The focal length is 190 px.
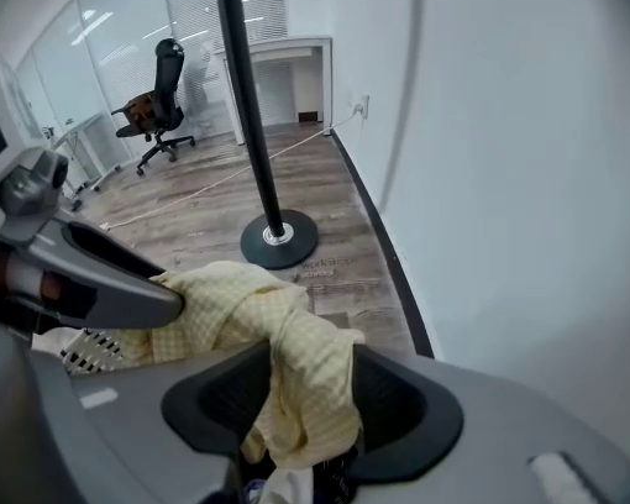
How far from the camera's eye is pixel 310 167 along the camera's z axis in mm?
1036

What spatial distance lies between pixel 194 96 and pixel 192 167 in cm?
100.8

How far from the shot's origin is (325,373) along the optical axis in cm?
8.4

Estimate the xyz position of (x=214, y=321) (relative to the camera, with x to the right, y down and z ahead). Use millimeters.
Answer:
(-62, 43, 102)

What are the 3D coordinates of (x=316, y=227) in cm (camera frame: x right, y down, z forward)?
(0.7, -9.1, 69.0)

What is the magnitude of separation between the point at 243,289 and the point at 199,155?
178.5 centimetres

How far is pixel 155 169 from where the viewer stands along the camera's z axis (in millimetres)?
1298

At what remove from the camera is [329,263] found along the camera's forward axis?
0.607m

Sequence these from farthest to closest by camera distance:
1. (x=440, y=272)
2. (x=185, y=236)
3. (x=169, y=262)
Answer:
(x=185, y=236) → (x=169, y=262) → (x=440, y=272)

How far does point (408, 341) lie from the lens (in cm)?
44.0

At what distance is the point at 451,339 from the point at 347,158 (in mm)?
954

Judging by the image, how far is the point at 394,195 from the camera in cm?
51.1

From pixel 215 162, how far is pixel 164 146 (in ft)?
2.722

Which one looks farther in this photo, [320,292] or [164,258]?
[164,258]

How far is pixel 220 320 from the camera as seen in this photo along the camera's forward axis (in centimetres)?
10.2

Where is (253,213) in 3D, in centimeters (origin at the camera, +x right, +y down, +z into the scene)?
(-27.2, -17.3, 79.2)

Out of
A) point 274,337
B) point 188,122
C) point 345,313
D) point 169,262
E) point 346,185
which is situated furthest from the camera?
point 188,122

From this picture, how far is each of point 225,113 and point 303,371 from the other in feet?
7.614

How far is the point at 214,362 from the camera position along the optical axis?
63mm

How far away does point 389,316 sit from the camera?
48.7 centimetres

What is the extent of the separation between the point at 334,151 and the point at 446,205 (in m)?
1.057

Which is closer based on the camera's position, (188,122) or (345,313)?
(345,313)

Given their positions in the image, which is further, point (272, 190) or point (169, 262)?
point (169, 262)
